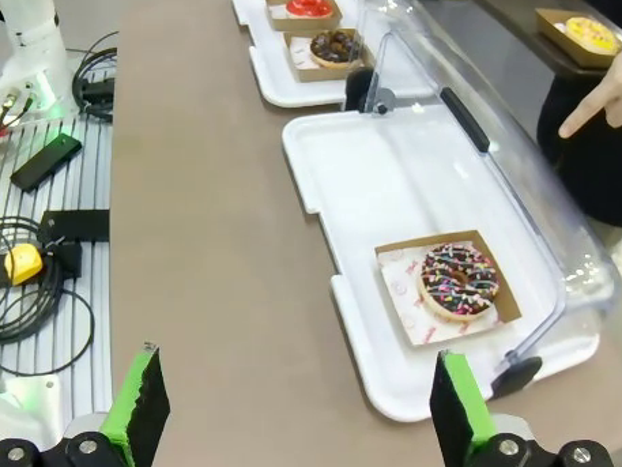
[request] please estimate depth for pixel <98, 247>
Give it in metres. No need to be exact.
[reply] roughly 0.75 metres
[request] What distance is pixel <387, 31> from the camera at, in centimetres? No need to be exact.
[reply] roughly 63 centimetres
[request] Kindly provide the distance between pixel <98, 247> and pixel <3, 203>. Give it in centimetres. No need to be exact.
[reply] roughly 25 centimetres
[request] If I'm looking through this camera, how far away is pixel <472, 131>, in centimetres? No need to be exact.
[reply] roughly 46 centimetres
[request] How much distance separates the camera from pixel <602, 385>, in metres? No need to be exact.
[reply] roughly 0.51 metres
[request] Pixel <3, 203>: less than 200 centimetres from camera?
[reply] yep
